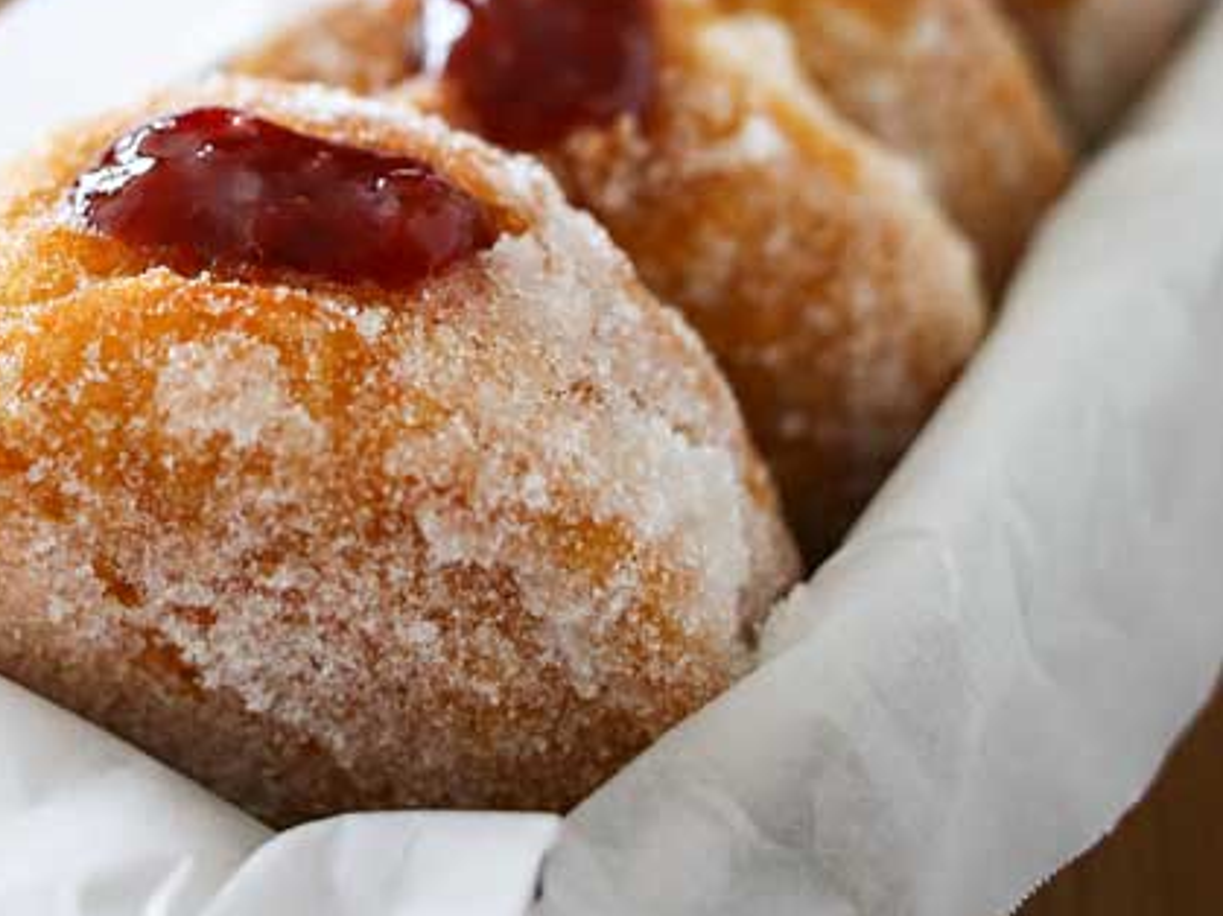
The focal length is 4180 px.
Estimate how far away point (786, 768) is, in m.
0.405
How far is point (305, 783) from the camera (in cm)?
41.2
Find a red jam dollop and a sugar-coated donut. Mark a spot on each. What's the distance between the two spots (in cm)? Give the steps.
Red jam dollop: pixel (275, 202), depth ≈ 41.5 cm
Sugar-coated donut: pixel (290, 456), depth ≈ 40.4 cm
Offset in the image plane ≈ 2.4 cm
Depth offset = 41.5 - 40.4 = 1.1 cm
Straight-line distance = √(offset in the image plane² + depth offset²) = √(2.4² + 1.1²) = 2.6 cm
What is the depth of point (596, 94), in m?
0.455
